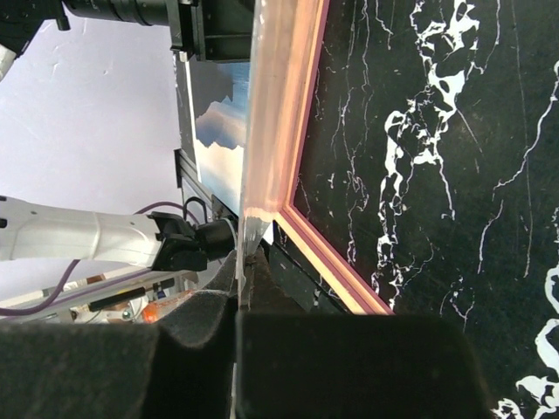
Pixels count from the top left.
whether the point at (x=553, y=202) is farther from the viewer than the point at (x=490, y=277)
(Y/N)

N

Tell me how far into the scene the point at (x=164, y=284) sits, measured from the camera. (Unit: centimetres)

97.9

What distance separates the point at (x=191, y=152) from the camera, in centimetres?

75.0

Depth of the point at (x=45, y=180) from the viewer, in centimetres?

71.6

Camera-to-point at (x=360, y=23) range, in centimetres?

29.8

